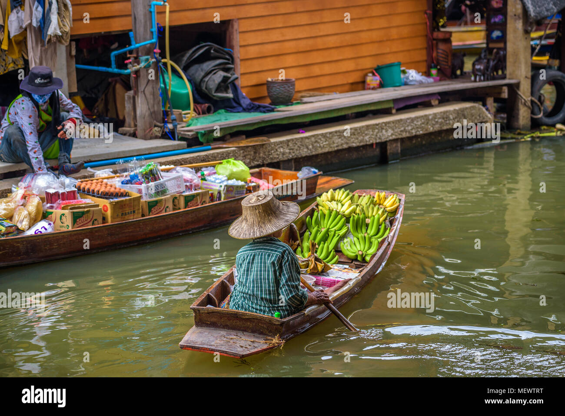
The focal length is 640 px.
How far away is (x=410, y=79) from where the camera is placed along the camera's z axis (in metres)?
14.3

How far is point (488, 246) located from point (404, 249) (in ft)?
3.41

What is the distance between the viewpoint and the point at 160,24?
424 inches

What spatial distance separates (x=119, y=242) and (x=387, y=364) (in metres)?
4.18

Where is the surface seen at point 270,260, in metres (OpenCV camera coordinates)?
(-0.10, 0.41, 4.99)

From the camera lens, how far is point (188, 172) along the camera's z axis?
29.3ft

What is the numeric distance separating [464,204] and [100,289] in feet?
18.1

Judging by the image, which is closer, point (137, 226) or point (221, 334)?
point (221, 334)

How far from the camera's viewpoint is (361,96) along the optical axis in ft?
42.2

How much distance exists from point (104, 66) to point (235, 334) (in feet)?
27.6

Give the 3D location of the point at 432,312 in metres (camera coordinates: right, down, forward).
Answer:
(1.43, 1.00, 6.07)

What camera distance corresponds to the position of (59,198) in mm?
7992

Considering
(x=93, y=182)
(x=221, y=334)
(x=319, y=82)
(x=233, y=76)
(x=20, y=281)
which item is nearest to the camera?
(x=221, y=334)

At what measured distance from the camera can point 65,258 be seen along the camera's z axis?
7.68 meters

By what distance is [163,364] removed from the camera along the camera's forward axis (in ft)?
16.8

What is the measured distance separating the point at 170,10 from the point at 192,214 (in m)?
4.35

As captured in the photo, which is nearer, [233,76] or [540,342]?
[540,342]

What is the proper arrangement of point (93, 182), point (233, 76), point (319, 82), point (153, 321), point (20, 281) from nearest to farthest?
point (153, 321), point (20, 281), point (93, 182), point (233, 76), point (319, 82)

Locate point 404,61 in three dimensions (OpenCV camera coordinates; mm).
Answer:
(2851, -3414, 14812)

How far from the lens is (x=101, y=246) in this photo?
784cm

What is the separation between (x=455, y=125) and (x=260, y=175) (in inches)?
208

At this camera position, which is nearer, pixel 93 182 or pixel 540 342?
pixel 540 342

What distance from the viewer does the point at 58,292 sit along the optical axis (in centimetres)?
677
